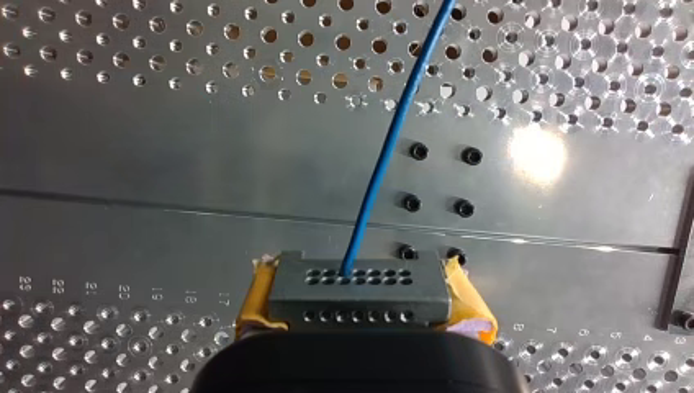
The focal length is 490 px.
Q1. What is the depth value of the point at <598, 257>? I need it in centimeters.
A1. Close to 29 cm.

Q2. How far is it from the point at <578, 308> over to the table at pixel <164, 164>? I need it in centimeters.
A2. ~26 cm

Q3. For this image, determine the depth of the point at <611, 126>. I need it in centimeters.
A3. Somewhere near 28 cm.

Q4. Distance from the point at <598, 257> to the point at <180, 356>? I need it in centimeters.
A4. My estimate is 26 cm.

